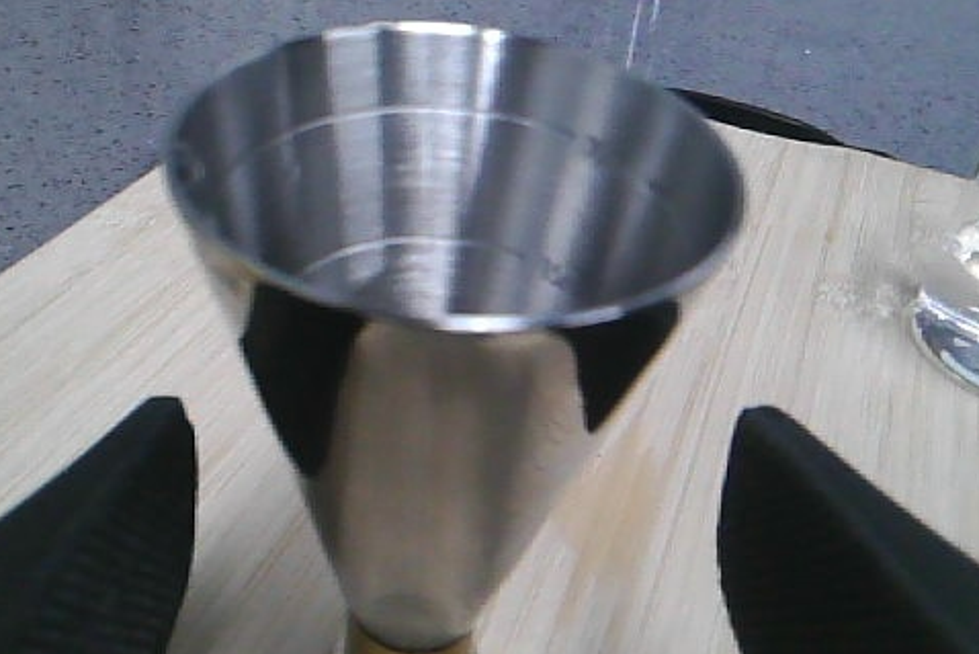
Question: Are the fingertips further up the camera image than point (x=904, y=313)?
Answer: no

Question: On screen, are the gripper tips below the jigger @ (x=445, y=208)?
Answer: yes

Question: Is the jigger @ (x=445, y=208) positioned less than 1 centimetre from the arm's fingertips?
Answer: no

